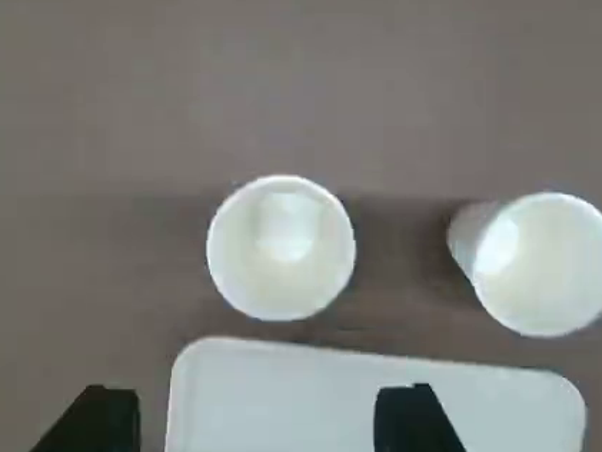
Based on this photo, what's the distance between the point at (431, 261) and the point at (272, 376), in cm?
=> Looks like 14.4 cm.
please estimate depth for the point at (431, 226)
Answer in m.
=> Close to 0.400 m.
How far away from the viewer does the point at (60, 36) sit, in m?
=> Its depth is about 0.386 m.
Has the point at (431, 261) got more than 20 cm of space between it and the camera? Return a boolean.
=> true
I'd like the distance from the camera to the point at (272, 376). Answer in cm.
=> Its depth is about 40.6 cm.
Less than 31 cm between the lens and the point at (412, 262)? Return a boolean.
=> false
